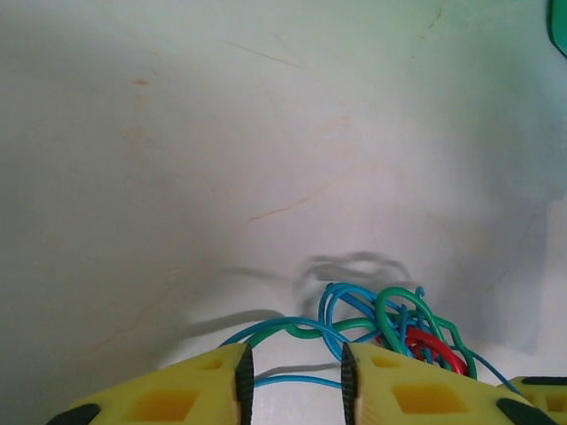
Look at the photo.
The camera is separated from pixel column 550, row 144 by 28 cm.
Pixel column 546, row 126 lies at roughly 27 cm from the camera.
Checking pixel column 551, row 21 against pixel column 205, row 35, the farther from the camera turns out to be pixel column 551, row 21.
